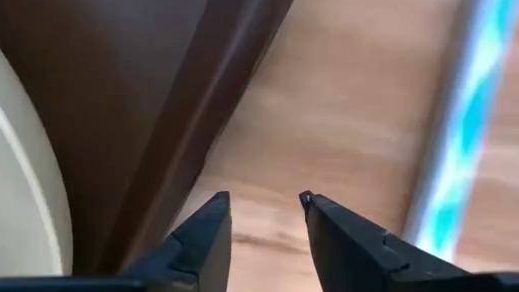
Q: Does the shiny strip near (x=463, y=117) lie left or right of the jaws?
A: right
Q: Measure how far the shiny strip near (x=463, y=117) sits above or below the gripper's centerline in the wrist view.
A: up 2.9 centimeters
